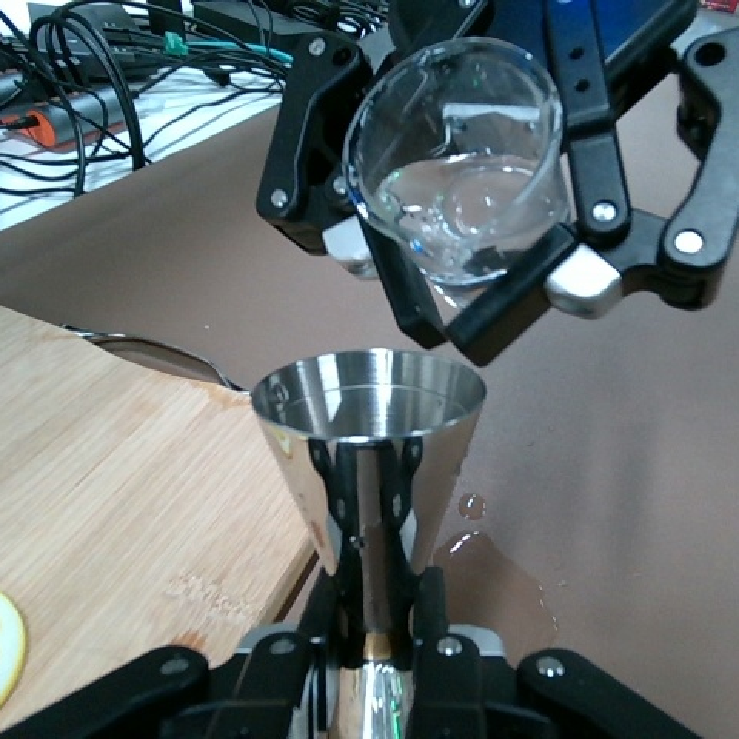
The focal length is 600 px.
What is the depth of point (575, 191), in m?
0.152
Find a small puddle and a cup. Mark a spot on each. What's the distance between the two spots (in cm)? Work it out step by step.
Small puddle: at (488, 587), depth ≈ 23.8 cm
Cup: at (458, 162), depth ≈ 15.2 cm
Difference in the image plane ≈ 14.0 cm
Depth difference = 23.8 - 15.2 = 8.6 cm
Distance = √(difference in the image plane² + depth difference²) = √(14.0² + 8.6²) = 16.4 cm
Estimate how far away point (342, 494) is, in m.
0.108
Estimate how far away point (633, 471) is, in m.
0.297
